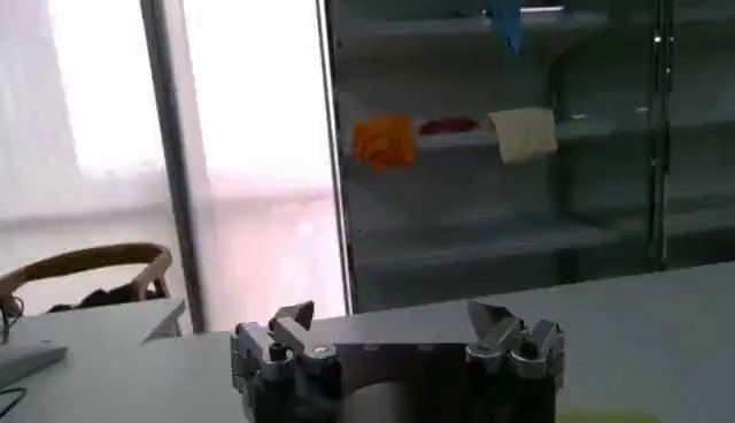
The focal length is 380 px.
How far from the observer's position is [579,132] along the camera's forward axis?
121.3cm

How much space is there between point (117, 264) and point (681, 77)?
8.307ft

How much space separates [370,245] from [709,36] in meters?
1.629

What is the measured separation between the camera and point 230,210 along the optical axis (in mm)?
1695

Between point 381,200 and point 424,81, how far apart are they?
50.4 cm

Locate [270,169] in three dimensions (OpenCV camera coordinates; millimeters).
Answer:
(-434, -207, 1675)

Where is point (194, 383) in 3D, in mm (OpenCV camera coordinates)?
(-216, 207, 468)

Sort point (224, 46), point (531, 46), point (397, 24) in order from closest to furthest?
1. point (397, 24)
2. point (531, 46)
3. point (224, 46)

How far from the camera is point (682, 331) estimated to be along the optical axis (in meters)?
0.489

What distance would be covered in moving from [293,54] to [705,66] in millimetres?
1753

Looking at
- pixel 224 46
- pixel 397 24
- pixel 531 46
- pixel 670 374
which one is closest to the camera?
pixel 670 374

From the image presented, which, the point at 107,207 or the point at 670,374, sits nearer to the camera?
the point at 670,374

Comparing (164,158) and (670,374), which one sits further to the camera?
(164,158)

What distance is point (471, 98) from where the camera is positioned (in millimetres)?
1537

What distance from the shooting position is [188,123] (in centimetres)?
163.3

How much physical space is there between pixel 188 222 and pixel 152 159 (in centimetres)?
31.6

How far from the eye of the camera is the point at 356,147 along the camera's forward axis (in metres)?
1.125

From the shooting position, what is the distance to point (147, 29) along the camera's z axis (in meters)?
1.551

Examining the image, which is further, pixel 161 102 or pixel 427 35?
pixel 161 102

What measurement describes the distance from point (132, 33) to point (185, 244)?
0.910 m

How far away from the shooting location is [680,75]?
1605 mm

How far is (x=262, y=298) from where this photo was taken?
5.766 ft

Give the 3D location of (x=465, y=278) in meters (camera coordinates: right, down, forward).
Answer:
(0.405, 0.260, 1.583)
